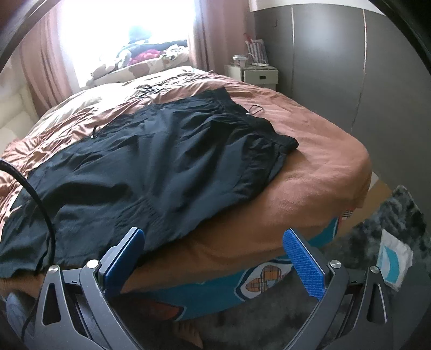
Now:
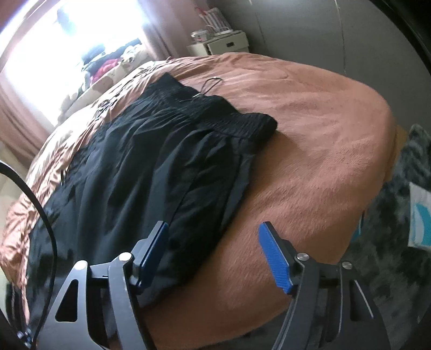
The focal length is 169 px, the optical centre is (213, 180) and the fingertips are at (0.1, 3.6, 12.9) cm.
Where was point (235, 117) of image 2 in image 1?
[276, 135]
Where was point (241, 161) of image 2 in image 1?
[279, 155]
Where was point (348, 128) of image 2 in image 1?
[336, 159]
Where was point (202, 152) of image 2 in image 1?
[259, 145]
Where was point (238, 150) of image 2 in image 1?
[278, 150]
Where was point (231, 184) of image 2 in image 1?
[273, 164]
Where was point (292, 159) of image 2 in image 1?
[303, 163]
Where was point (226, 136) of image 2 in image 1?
[272, 142]
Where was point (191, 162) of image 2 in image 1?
[252, 147]
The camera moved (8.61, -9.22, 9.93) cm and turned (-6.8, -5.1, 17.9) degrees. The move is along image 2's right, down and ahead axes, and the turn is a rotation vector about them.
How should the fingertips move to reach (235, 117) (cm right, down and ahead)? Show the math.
Match in image 1: (276, 135)
Lens distortion: too large to triangulate
Depth ~ 19.5 cm
Right of the camera ~ 2.8 cm
Down from the camera ~ -7.7 cm
From the fingertips = (right, down, depth) - fingertips = (2.8, -7.7, 19.5) - (0.1, 3.6, 12.9) = (2.7, -11.3, 6.6) cm
Would closing now pinch that exact spot? no
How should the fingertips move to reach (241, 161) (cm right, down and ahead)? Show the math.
Match in image 1: (279, 155)
Lens distortion: too large to triangulate
Depth ~ 15.9 cm
Right of the camera ~ 2.8 cm
Down from the camera ~ -1.8 cm
From the fingertips = (right, down, depth) - fingertips = (2.8, -1.8, 15.9) - (0.1, 3.6, 12.9) = (2.7, -5.4, 3.0) cm
Would closing now pinch that exact spot? no
